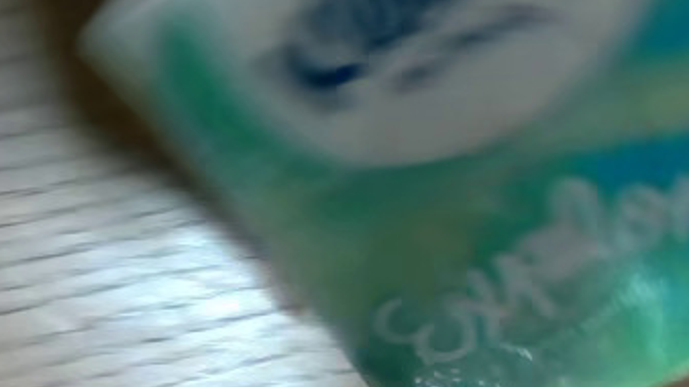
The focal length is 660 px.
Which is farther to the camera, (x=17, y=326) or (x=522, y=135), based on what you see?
(x=17, y=326)

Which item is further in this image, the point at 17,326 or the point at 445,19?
the point at 17,326

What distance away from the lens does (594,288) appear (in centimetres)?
8.4

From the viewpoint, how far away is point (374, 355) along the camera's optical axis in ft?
0.288

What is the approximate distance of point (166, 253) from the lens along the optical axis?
0.314 feet

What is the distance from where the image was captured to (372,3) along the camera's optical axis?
0.230 ft

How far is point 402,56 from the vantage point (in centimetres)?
7.2

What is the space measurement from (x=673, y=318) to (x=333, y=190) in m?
0.050

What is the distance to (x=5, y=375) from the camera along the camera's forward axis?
0.334 feet

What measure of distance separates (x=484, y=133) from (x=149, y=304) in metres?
0.057

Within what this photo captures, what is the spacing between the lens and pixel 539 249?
8.2 cm

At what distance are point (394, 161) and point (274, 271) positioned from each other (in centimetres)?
3.3

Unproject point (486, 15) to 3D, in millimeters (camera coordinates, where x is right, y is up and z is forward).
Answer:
(15, 19, 71)

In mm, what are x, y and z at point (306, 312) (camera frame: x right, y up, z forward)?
(-6, -19, 106)

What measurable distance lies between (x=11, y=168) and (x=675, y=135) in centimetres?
8.4

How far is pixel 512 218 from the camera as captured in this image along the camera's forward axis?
8.0 centimetres

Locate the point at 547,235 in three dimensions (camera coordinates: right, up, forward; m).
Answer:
(0.025, -0.005, 0.081)

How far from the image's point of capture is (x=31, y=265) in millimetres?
93

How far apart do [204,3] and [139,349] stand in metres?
0.059

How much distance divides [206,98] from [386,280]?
0.031m
